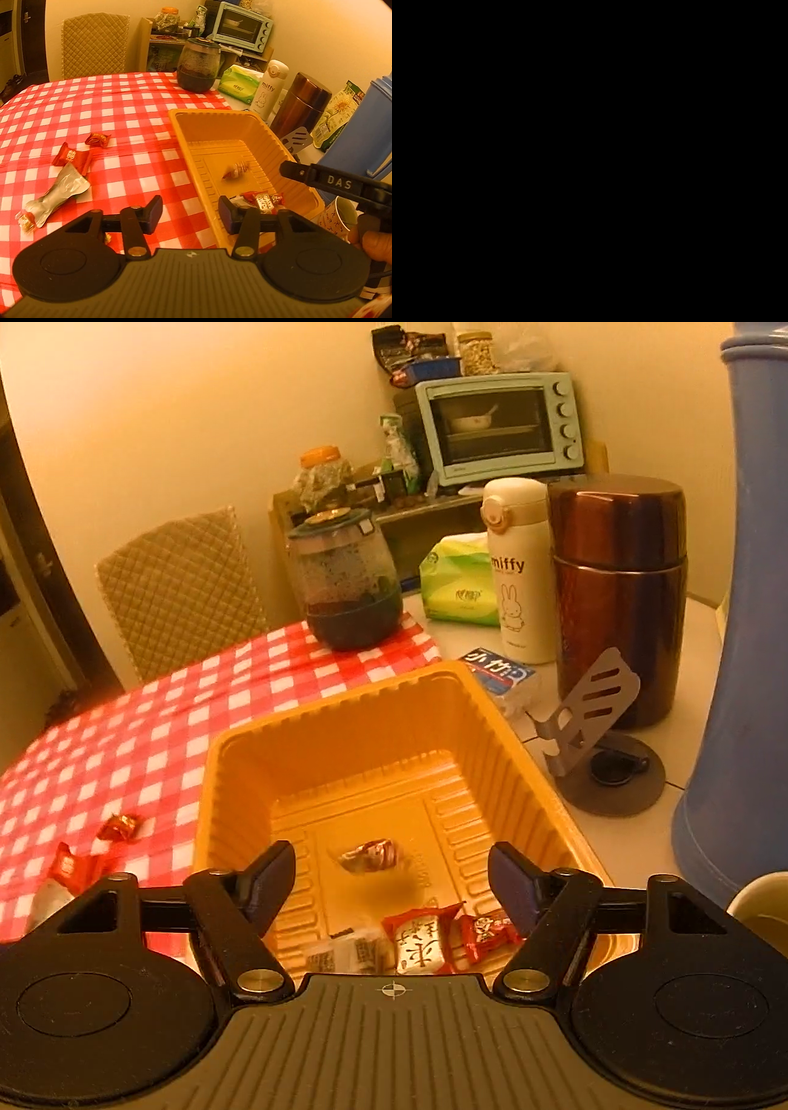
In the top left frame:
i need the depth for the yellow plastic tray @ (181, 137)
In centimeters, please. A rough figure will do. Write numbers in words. twenty-nine centimetres
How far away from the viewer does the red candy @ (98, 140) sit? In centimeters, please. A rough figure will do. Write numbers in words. thirty-one centimetres
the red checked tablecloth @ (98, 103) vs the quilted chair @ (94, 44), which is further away the quilted chair
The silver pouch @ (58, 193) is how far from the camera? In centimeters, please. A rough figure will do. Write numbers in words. twenty-one centimetres
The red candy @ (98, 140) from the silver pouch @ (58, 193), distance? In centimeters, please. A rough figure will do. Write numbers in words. thirteen centimetres
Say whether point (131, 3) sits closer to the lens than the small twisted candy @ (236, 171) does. nope
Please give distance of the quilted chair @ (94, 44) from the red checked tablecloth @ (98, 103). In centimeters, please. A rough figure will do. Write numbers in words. seventy-seven centimetres
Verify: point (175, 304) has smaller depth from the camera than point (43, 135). yep
